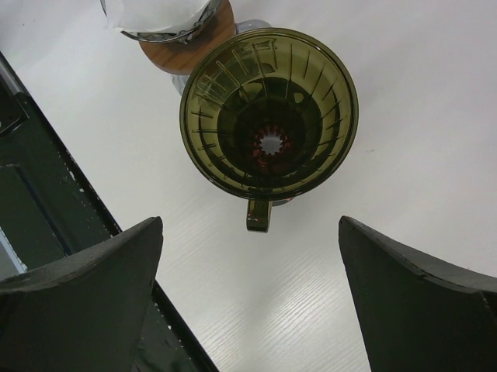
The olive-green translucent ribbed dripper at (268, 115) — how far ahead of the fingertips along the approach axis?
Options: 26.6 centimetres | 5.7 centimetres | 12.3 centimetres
12.3 centimetres
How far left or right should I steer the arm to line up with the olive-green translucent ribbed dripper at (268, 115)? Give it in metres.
0.015 metres right
